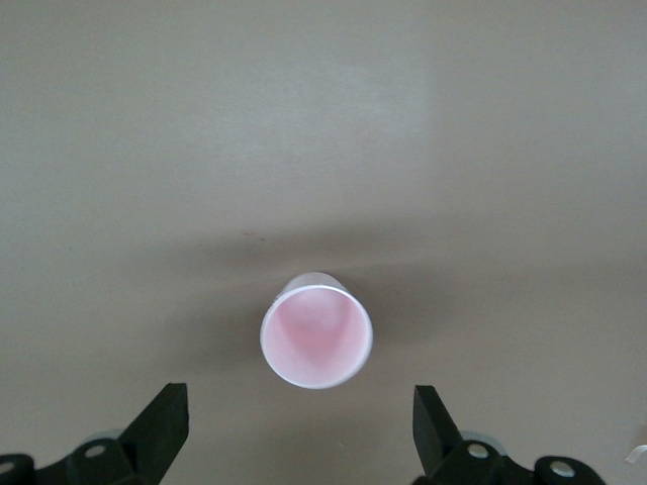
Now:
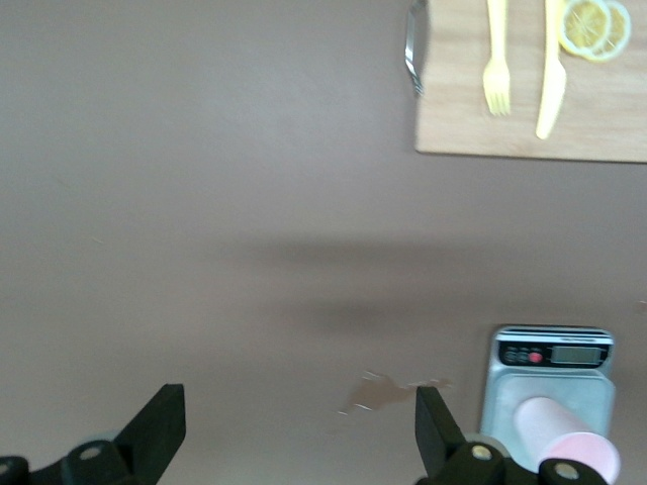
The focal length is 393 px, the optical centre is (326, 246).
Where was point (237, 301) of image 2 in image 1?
[494, 351]
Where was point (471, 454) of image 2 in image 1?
on the gripper
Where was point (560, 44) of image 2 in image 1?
out of view
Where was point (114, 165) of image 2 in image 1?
[329, 203]
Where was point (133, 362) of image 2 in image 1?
[367, 452]
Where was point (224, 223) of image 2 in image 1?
[476, 255]
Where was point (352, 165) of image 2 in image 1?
[630, 154]
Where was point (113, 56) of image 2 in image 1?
[319, 58]
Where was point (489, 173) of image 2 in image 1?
out of view
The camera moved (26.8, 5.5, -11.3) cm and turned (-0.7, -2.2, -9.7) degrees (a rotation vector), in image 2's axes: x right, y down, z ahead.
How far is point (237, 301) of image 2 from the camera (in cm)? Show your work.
Match in image 1: (494, 351)
Lens distortion: small
With the camera's turn undone = (494, 351) rotated by (0.7, 2.2, 9.7) degrees = (491, 376)
Shift in x = 491 - 237 = 254 px
Pixels from centre = 491 - 326 = 165 px
Depth = (focal length * move right - pixels from centre * move ahead) / shift = (393 * 26.8 - 165 * (-11.3)) / 254 = (10532.4 - (-1864.5)) / 254 = 12396.9 / 254 = 48.8 cm
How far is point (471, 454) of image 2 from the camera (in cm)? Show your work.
Match in image 1: it moves with the camera, so can't triangulate
Estimated depth ≈ 10.3 cm
